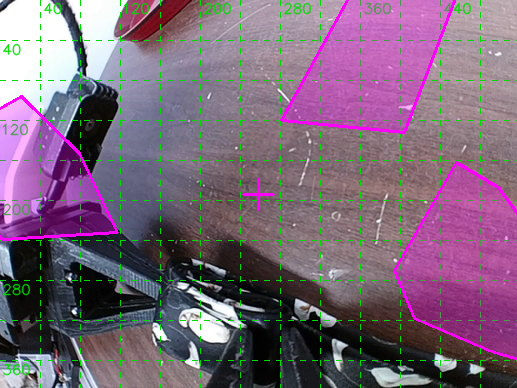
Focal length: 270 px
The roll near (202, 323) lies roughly 3 cm from the fingertips.
